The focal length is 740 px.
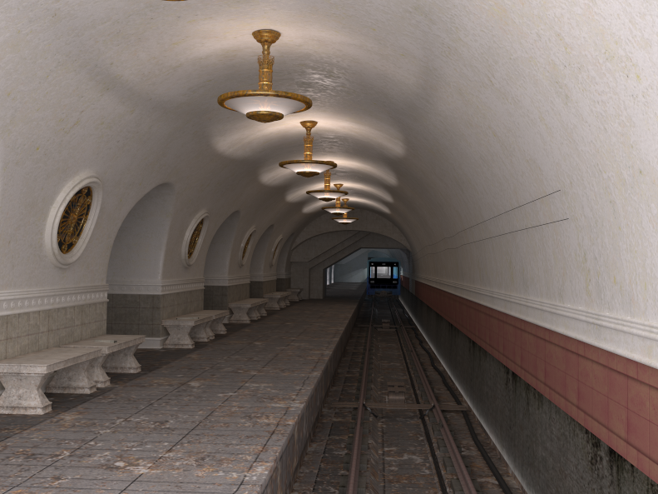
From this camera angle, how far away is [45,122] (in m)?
7.39

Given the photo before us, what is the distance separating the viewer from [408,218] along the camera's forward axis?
2336 cm

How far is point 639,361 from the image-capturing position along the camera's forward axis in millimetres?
4562

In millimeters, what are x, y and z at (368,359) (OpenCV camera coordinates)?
(1057, 2970, 19560)

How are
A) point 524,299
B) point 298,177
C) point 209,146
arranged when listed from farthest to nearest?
point 298,177
point 209,146
point 524,299

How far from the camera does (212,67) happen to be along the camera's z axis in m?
8.78

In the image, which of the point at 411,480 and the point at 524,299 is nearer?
the point at 524,299

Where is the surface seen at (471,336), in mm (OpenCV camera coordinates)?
(2497, 1576, 12957)

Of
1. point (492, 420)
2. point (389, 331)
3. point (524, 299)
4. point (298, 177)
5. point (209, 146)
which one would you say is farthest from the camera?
point (389, 331)

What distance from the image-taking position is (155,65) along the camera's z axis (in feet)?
26.3

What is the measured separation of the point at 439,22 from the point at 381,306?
44.5 metres

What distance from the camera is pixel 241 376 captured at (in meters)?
10.3

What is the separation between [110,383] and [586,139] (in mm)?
6885

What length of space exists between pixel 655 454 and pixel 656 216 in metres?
1.42

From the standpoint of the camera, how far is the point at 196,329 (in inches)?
582

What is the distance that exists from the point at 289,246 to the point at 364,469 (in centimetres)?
2212

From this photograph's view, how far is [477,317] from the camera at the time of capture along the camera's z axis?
1213 centimetres

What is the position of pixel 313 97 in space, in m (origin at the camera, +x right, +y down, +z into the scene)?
(-0.23, -2.19, 10.77)

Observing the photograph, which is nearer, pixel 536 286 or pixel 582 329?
pixel 582 329

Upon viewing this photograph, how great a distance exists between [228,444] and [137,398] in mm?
2466

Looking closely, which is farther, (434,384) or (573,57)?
(434,384)

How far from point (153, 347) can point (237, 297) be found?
24.4 ft

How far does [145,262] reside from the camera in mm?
13496
